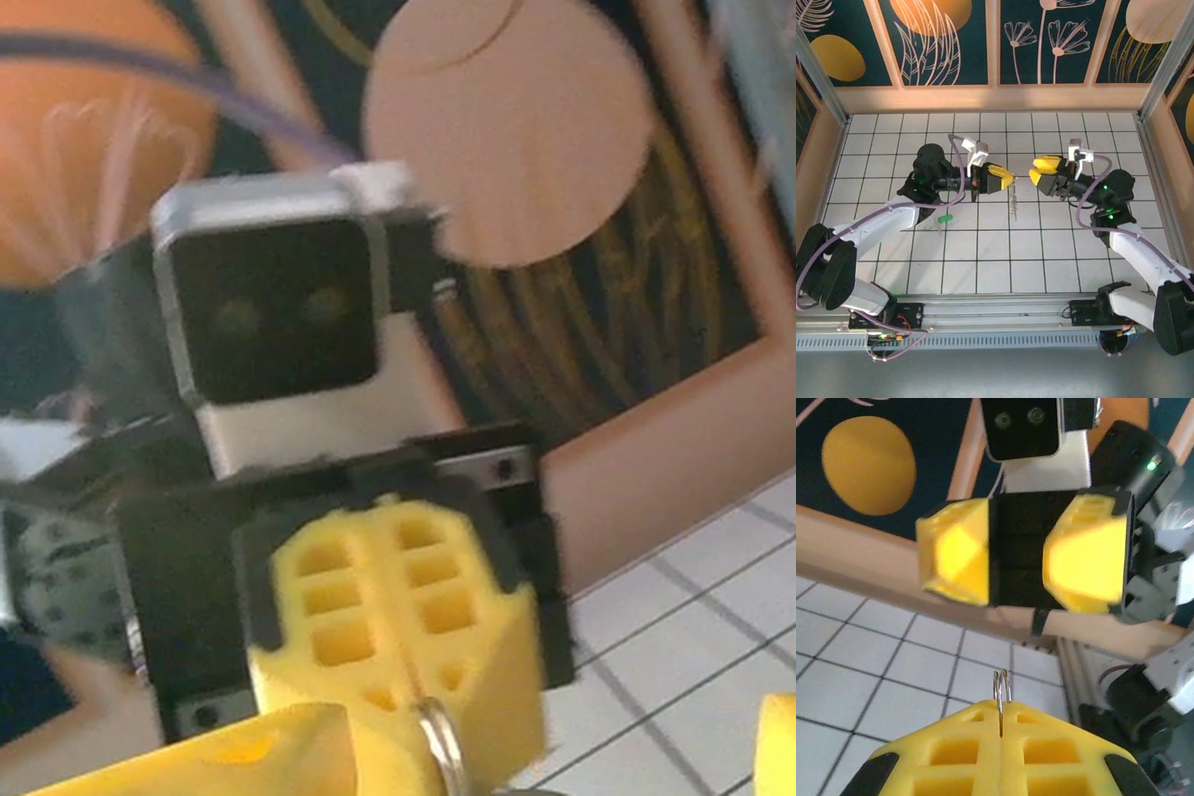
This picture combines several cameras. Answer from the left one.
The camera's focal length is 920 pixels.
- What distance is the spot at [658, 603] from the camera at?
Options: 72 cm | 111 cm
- 72 cm
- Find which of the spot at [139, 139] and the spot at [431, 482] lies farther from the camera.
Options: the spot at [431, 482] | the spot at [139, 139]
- the spot at [139, 139]
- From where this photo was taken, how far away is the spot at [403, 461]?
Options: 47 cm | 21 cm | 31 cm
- 21 cm
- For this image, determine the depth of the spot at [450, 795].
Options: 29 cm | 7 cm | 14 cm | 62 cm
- 14 cm
